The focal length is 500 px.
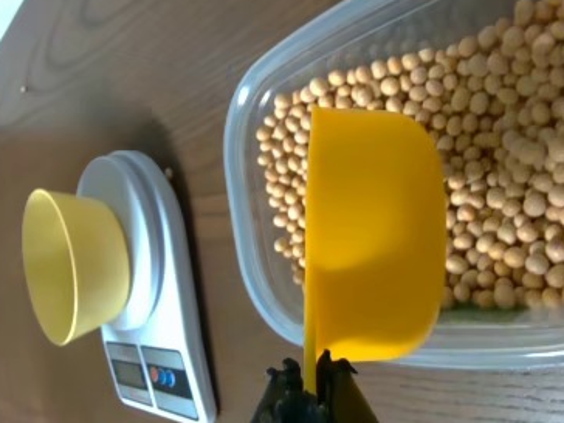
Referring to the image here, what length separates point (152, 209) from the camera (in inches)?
14.51

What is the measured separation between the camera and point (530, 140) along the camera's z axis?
156mm

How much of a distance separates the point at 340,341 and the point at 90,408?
1.836 ft

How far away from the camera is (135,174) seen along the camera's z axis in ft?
1.250

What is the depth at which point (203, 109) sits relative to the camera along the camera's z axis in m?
0.361

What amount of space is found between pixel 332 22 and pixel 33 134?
1.926 ft

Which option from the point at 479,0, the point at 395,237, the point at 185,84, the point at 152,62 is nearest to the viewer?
the point at 395,237

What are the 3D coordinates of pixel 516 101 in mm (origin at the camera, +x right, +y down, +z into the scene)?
(75, -35, 160)

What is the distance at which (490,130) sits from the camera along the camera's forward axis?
16.7cm

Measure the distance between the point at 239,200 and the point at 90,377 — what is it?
44.8cm

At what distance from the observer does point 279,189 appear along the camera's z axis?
213 millimetres

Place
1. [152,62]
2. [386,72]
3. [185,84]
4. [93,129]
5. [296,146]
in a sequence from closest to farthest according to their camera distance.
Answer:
1. [386,72]
2. [296,146]
3. [185,84]
4. [152,62]
5. [93,129]

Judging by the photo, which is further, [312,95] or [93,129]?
[93,129]

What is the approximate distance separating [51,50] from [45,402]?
1.554 feet

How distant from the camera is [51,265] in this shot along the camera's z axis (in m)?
0.433

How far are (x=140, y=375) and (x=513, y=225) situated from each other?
361 millimetres

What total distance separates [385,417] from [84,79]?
437mm

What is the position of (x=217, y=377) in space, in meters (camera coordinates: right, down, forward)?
(-0.048, 0.124, 0.372)

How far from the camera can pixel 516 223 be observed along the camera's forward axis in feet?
0.511

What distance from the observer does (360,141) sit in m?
0.116

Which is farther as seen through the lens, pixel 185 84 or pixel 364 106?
pixel 185 84

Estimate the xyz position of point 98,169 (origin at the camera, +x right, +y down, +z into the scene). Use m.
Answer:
(-0.148, -0.033, 0.410)

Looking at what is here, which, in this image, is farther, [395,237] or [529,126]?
[529,126]
